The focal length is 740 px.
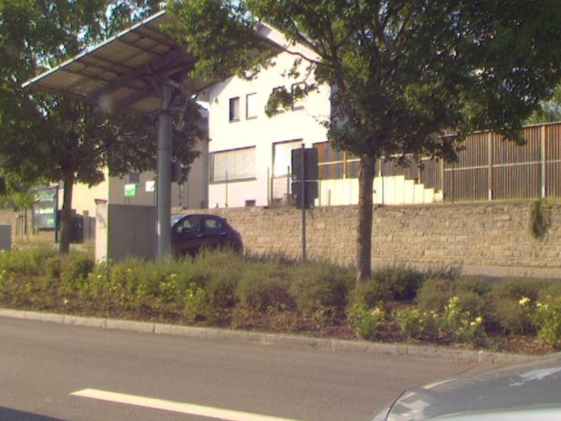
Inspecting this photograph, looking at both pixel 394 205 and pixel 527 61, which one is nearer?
pixel 527 61

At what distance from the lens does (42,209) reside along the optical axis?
50365 mm

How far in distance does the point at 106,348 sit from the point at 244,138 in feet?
110

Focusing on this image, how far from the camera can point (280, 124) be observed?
3993 cm

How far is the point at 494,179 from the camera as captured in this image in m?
27.3

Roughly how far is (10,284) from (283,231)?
17685 millimetres

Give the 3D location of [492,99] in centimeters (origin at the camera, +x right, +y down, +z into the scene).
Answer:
(277, -139, 980)

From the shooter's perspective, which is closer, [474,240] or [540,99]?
[540,99]

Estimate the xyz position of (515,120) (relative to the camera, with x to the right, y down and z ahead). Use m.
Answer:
(3.41, -1.25, 10.87)

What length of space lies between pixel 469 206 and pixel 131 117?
1220cm

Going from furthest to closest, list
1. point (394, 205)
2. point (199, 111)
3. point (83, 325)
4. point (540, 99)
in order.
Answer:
point (394, 205), point (199, 111), point (83, 325), point (540, 99)

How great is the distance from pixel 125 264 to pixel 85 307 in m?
1.42

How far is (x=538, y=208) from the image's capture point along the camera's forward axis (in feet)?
77.5

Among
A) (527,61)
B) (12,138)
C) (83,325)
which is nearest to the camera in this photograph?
(527,61)

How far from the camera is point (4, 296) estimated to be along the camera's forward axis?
13753 millimetres

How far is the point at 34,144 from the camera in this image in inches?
741

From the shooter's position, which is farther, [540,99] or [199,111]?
[199,111]

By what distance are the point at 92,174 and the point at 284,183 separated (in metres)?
21.3

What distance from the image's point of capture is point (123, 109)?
1686cm

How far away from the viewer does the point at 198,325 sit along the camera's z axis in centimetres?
1040

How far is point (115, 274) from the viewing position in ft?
43.3

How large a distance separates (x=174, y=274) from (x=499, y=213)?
1522cm

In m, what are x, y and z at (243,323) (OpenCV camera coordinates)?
(-0.51, 1.49, 10.24)
